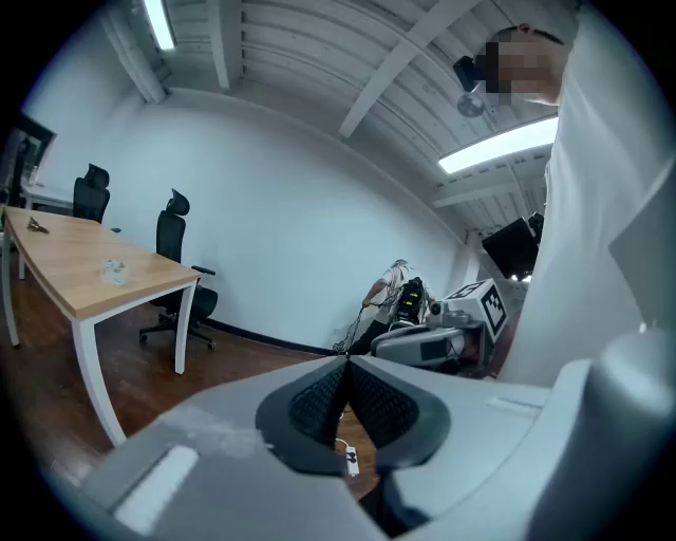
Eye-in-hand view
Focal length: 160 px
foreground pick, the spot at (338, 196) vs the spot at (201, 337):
the spot at (201, 337)
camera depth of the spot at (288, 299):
1.7 meters
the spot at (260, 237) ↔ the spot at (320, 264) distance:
0.7 meters
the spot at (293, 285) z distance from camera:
1.7 meters
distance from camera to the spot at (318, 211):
1.7 meters
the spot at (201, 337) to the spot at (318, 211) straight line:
1.7 meters
